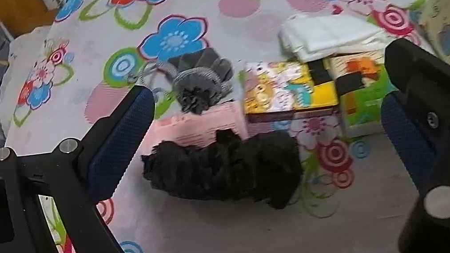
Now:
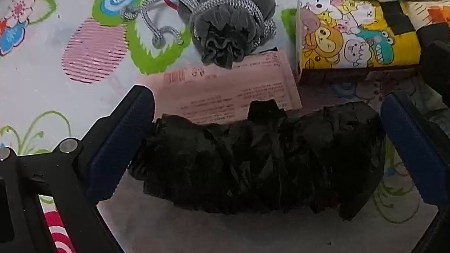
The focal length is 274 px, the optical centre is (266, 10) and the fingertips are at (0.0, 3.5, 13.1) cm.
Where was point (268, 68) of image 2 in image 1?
[226, 113]
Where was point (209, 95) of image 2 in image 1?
[188, 132]
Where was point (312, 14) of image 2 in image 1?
[253, 76]
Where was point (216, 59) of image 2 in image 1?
[191, 109]
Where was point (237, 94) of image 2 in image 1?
[205, 131]
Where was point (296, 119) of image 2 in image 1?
[241, 141]
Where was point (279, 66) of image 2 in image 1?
[233, 111]
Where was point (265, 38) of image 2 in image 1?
[224, 93]
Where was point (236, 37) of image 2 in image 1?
[201, 95]
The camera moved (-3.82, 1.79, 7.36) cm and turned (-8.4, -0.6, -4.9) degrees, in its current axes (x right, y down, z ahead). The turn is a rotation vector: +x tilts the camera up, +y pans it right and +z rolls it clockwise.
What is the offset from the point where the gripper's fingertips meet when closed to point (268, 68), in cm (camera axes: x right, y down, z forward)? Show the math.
In image 1: (226, 113)
Lens distortion: too large to triangulate
Depth ≈ 15.1 cm
Right of the camera = (x - centre x) × depth / focal length = (268 - 266) × 15.1 / 274 = 0.1 cm
Down from the camera = (y - centre y) × depth / focal length = (68 - 10) × 15.1 / 274 = 3.2 cm
From the fingertips = (right, down, depth) - fingertips = (0.1, 3.2, 15.1) - (0.0, 3.5, 13.1) = (0.1, -0.3, 2.0) cm
Would closing now pinch that exact spot? no
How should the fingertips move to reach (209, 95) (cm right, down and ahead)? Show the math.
In image 1: (188, 132)
Lens distortion: too large to triangulate
Depth ≈ 13.9 cm
Right of the camera ≈ -3.0 cm
Down from the camera ≈ 4.5 cm
From the fingertips = (right, down, depth) - fingertips = (-3.0, 4.5, 13.9) - (0.0, 3.5, 13.1) = (-3.0, 1.0, 0.8) cm
Would closing now pinch that exact spot? maybe
